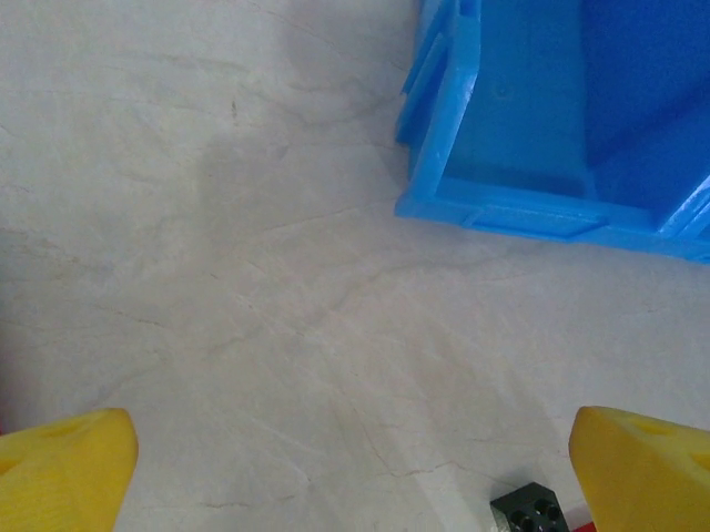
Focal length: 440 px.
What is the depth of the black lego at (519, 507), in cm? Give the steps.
True span: about 3.6 cm
Edge pixels: (490, 507), (559, 507)
Span in pixels = 559 - 490 = 69 px
Distance from the camera = focal length * true span / span in pixels = 440 * 3.6 / 69 = 23.0 cm
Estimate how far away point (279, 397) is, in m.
0.24
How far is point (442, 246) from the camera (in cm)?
27.8
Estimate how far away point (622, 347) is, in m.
0.28
